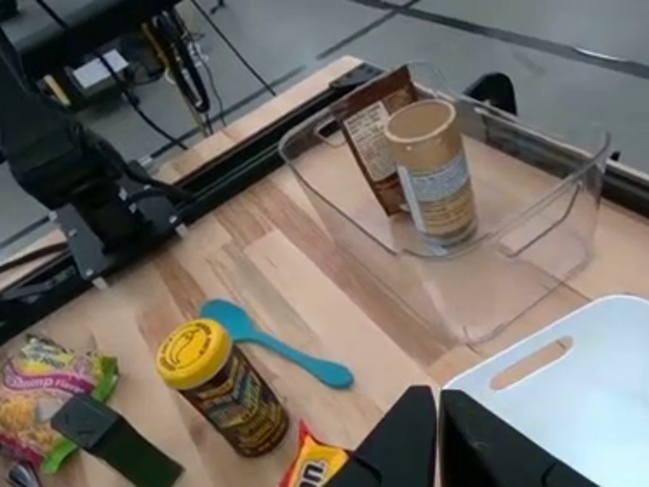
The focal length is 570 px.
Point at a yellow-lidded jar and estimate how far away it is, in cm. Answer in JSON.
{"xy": [204, 367], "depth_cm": 35.1}
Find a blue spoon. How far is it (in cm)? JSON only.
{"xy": [336, 374], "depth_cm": 45.1}
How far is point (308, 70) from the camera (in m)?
3.205
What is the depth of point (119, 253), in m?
0.629
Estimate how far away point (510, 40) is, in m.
2.785
